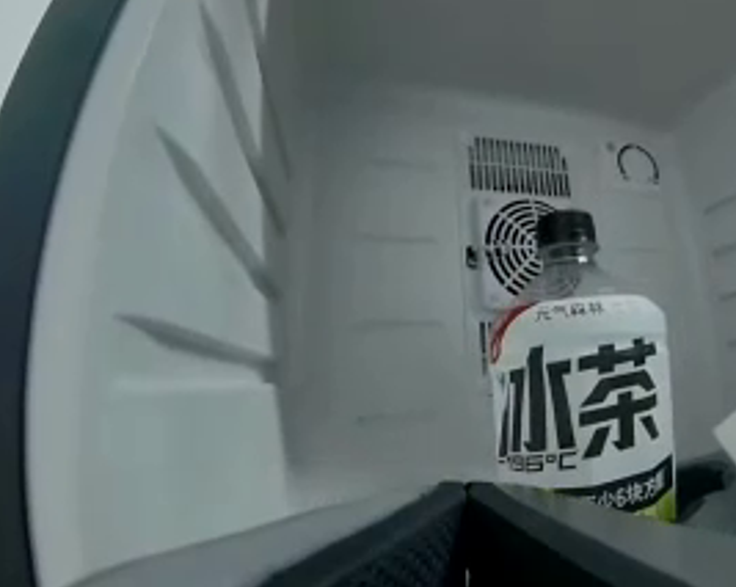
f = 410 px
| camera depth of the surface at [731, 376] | 26cm |
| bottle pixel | [580, 387] |
